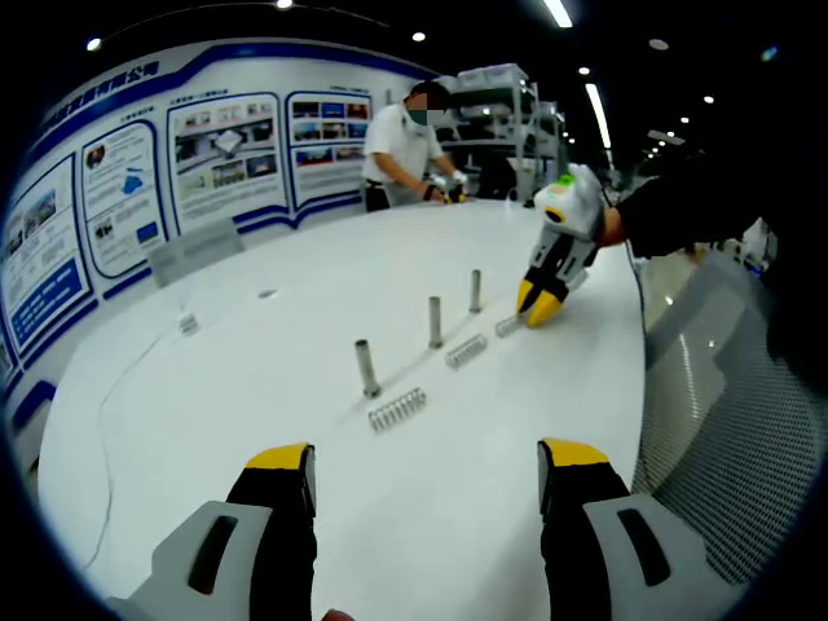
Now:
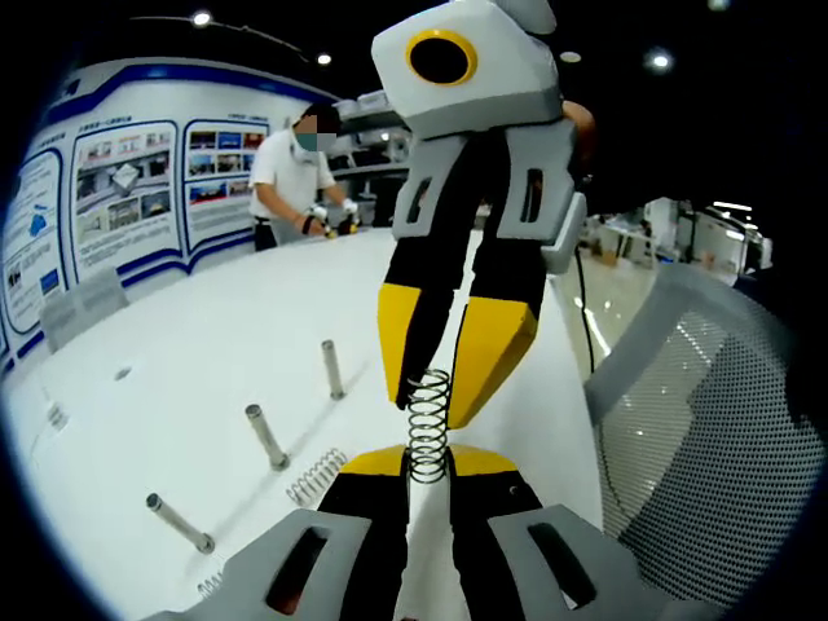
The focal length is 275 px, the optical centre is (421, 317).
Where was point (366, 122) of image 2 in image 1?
[468, 97]
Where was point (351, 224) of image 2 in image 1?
[460, 193]
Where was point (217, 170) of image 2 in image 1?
[323, 136]
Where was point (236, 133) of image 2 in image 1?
[339, 104]
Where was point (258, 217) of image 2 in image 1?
[370, 181]
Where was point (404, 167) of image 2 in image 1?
[509, 144]
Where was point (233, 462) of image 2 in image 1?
[398, 344]
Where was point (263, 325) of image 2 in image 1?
[403, 265]
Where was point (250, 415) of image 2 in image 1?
[434, 301]
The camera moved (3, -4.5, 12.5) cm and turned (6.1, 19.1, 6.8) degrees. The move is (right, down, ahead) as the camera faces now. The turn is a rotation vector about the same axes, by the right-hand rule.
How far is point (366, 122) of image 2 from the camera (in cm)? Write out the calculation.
Match in image 1: (468, 97)
Lens distortion: too large to triangulate
Depth: about 215.0 cm
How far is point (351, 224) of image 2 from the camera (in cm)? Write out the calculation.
Match in image 1: (460, 193)
Lens distortion: too large to triangulate
Depth: about 141.8 cm
